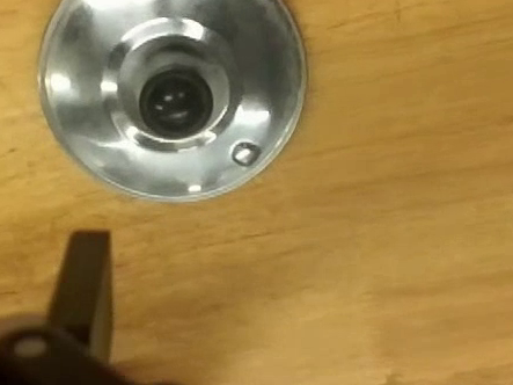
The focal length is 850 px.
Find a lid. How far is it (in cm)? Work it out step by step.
Pixel: (171, 50)
Opposite edges: (41, 61), (305, 85)
Size in pixels = sqrt((305 - 41)**2 + (85 - 61)**2) = 265 px
Real size ~ 9.4 cm
Distance = focal length * real size / size in pixels = 850 * 9.4 / 265 = 30.2 cm
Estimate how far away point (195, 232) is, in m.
0.339
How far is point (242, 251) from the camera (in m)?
0.343
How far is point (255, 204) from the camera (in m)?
0.334
